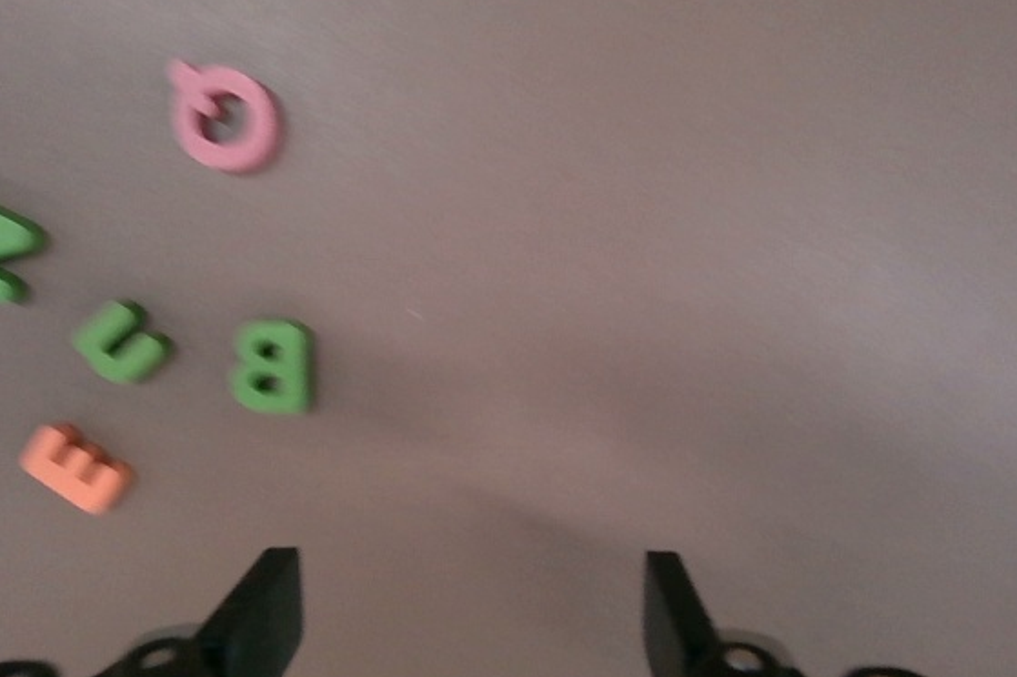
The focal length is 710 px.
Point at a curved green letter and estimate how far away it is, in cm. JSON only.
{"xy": [124, 343], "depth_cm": 25.0}
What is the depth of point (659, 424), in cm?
25.3
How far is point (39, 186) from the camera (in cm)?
24.2
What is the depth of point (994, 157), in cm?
23.6
